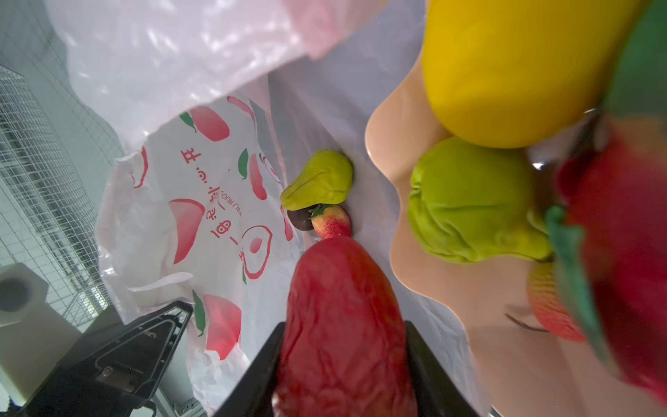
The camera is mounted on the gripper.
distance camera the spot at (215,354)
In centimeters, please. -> 20.3 cm
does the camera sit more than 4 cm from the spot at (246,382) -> yes
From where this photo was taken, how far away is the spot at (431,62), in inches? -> 3.3 in
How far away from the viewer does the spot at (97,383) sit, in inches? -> 7.0 in
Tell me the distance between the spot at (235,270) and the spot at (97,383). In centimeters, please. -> 12.3 cm
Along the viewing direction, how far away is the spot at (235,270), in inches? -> 10.4 in
